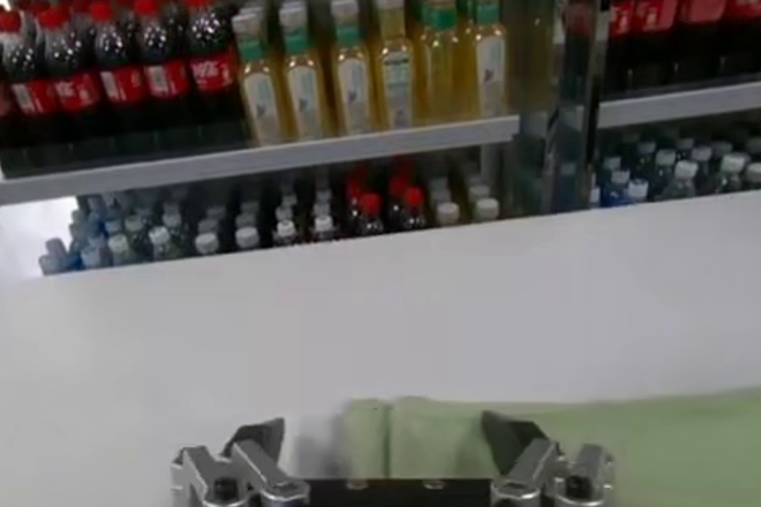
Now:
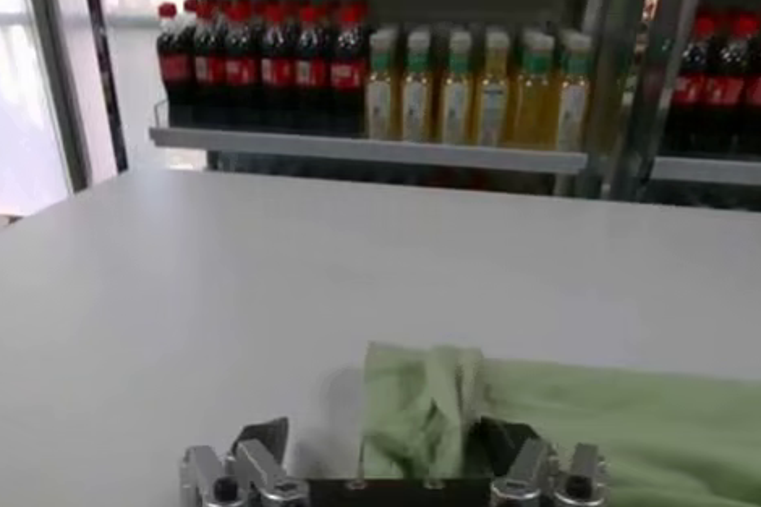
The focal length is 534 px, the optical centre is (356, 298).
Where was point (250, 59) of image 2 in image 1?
[84, 74]
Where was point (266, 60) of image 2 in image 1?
[106, 72]
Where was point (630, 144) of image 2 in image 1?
[566, 94]
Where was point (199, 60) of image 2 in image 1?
[18, 87]
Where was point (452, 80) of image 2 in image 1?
[344, 56]
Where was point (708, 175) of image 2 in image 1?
[655, 114]
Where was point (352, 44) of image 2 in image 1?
[211, 33]
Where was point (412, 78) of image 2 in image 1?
[295, 62]
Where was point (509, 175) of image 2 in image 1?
[431, 151]
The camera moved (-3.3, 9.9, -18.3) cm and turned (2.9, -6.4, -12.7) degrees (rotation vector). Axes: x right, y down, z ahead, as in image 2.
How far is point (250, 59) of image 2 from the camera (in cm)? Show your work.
Same point in image 1: (84, 74)
Lens distortion: small
Without the rotation = (84, 74) rotated by (-2.9, 6.4, 12.7) degrees = (208, 70)
Shift in x = 208 − 250 = -42 px
Pixels from centre = 208 − 356 = -148 px
Depth = (focal length × move right − pixels from centre × move ahead) ÷ shift = (534 × (-3.3) − (-148) × (-18.3)) ÷ (-42) = (-1762.2 − 2708.4) ÷ (-42) = -4470.6 ÷ (-42) = 106.4 cm
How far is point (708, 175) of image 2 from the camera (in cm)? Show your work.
Same point in image 1: (655, 114)
Lens distortion: small
Without the rotation = (655, 114) rotated by (-2.9, 6.4, 12.7) degrees = (767, 212)
Shift in x = 767 − 708 = 59 px
Pixels from centre = 767 − 356 = 411 px
Depth = (focal length × move right − pixels from centre × move ahead) ÷ shift = (534 × (-3.3) − 411 × (-18.3)) ÷ 59 = (-1762.2 − (-7521.3)) ÷ 59 = 5759.1 ÷ 59 = 97.6 cm
